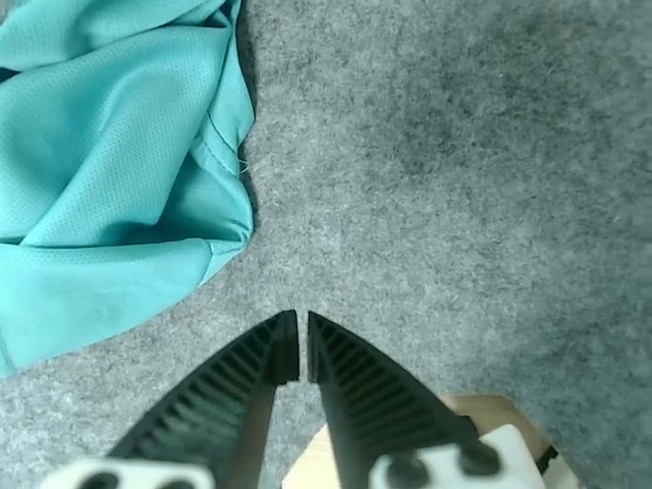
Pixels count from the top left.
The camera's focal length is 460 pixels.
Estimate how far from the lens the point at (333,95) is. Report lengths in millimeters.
It's 198 mm away.
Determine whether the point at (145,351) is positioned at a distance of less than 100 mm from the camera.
No
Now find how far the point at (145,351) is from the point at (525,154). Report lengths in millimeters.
~207 mm
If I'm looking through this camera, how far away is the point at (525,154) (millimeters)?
About 204 mm from the camera.
